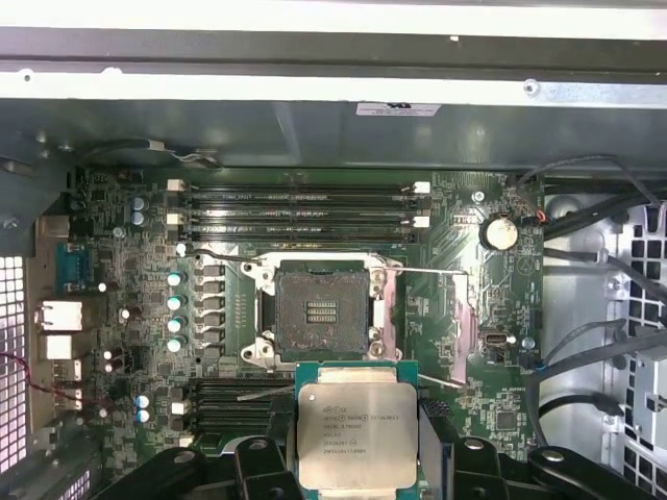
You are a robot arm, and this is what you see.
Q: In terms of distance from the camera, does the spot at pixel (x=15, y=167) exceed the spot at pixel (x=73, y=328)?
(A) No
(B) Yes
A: (A)
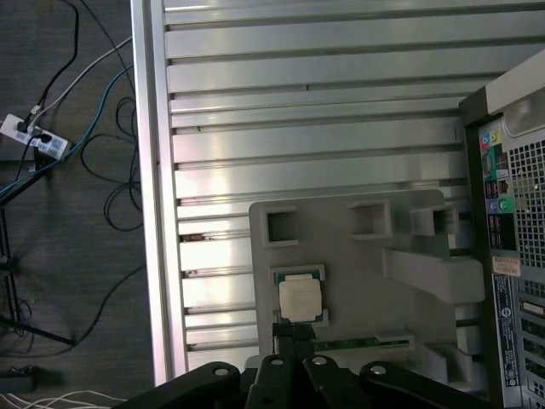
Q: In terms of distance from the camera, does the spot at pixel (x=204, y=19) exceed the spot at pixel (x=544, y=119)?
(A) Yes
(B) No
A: (A)
